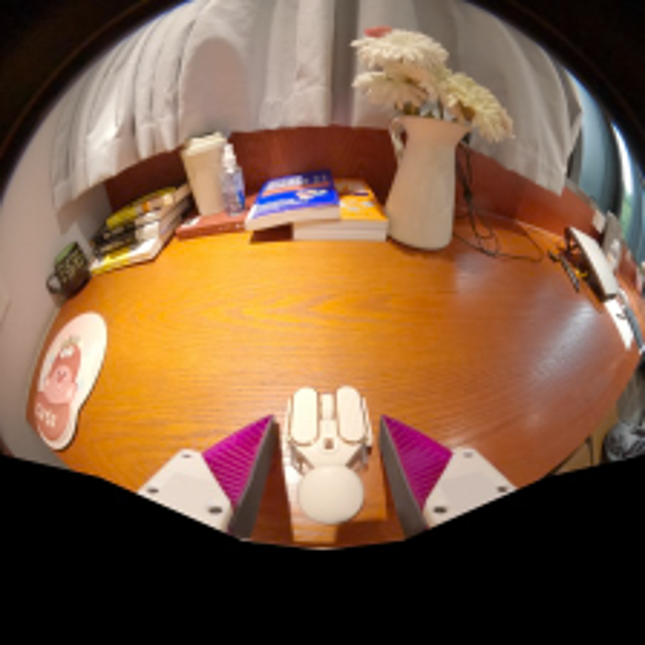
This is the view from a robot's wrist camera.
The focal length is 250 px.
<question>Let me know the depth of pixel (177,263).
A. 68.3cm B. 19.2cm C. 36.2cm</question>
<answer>C</answer>
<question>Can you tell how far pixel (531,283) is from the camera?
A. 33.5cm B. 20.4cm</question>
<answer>A</answer>
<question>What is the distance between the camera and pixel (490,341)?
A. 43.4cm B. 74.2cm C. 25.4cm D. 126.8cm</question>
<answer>C</answer>
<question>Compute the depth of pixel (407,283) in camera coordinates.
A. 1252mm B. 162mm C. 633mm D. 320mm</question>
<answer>D</answer>
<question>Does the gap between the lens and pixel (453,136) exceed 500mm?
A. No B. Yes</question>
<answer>A</answer>
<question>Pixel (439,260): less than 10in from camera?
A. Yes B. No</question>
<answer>B</answer>
